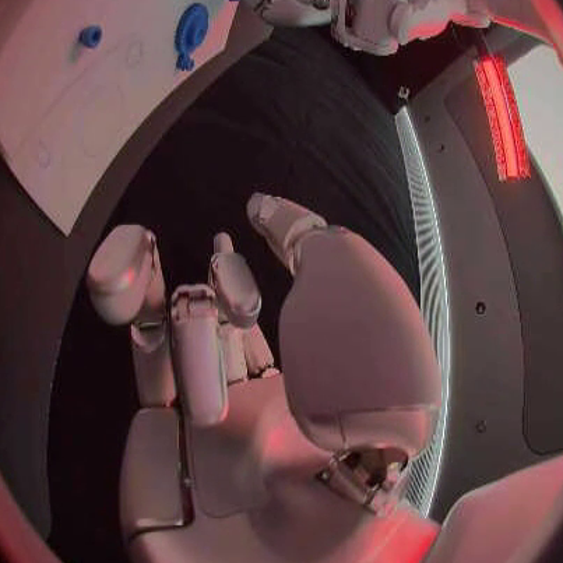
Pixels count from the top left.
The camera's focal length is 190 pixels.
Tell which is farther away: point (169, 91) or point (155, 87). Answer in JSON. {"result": "point (169, 91)"}
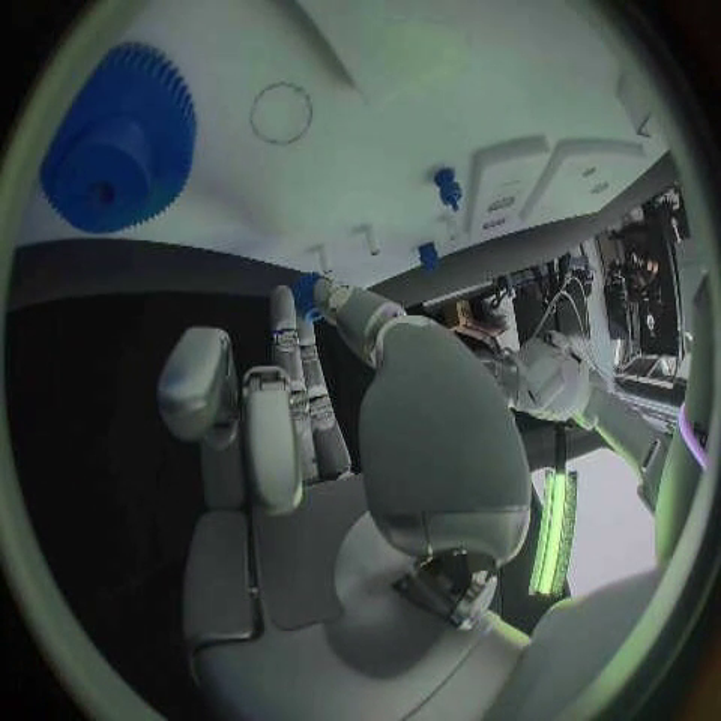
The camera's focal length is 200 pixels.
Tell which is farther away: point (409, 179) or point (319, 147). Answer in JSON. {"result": "point (409, 179)"}
